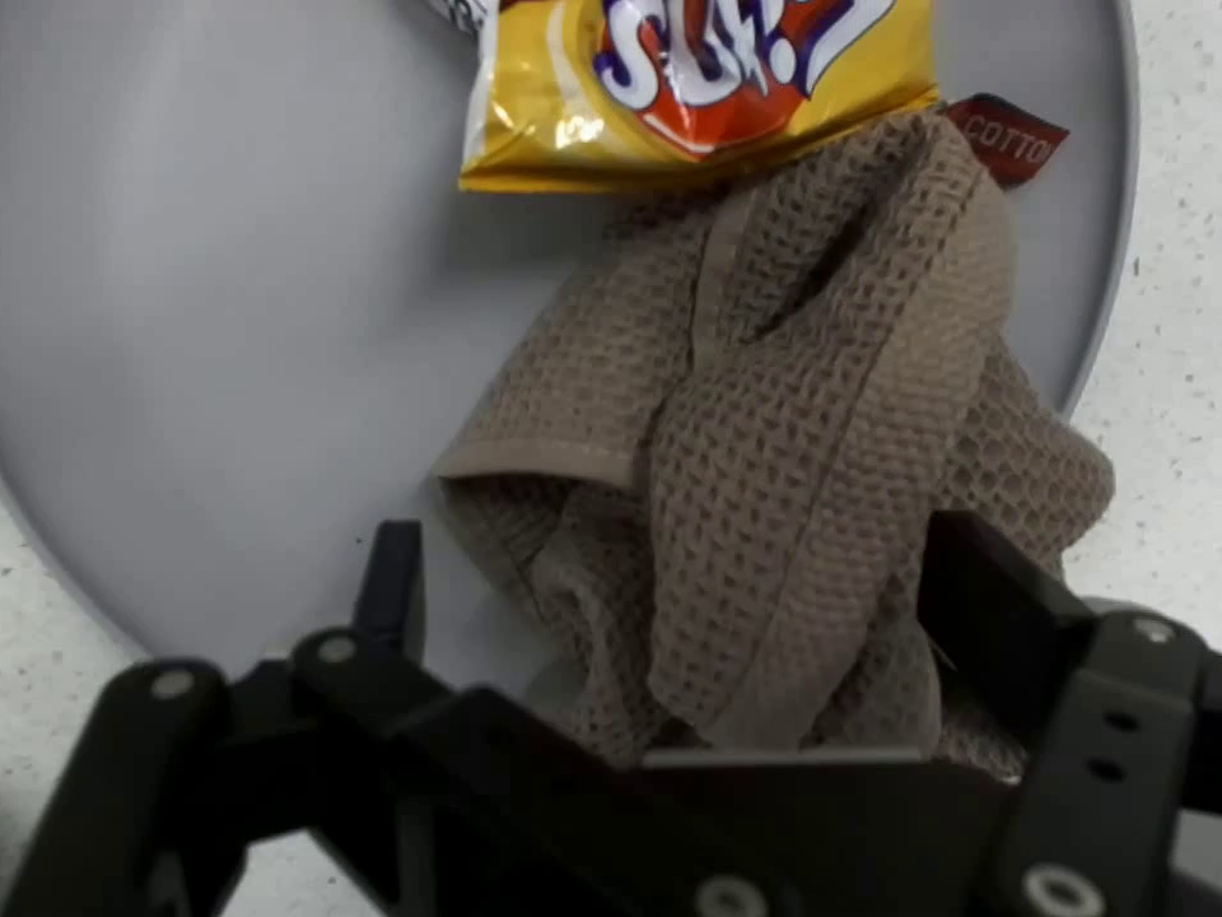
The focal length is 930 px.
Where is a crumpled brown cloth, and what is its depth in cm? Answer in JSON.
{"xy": [784, 446], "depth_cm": 16.4}
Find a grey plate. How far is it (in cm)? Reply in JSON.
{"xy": [185, 317], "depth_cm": 20.5}
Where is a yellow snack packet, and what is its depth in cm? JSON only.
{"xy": [707, 91], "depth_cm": 16.4}
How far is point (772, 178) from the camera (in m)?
0.195
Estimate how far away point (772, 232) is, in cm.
20.1
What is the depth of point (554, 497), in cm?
22.8
